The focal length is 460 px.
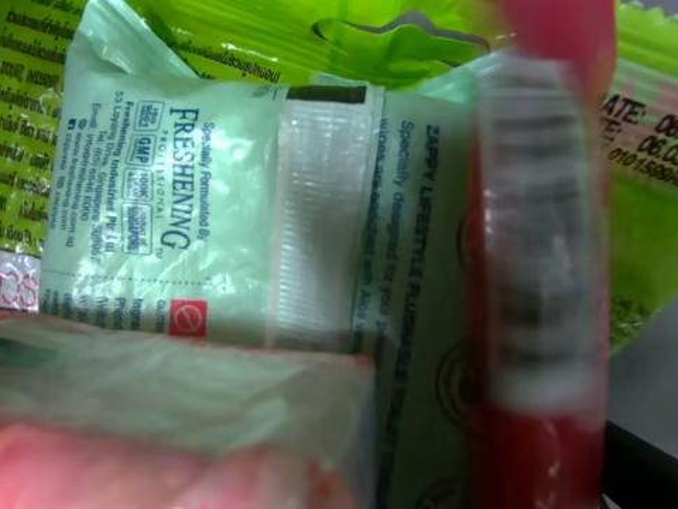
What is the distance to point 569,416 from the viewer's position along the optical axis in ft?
0.223

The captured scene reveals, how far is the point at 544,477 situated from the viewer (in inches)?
2.69

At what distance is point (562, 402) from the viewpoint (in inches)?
2.67

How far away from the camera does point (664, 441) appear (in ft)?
0.431

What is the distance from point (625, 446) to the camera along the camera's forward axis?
0.242 ft

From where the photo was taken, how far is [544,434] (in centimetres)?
6.8

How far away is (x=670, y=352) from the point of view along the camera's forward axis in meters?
0.127

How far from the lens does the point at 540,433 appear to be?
0.224ft
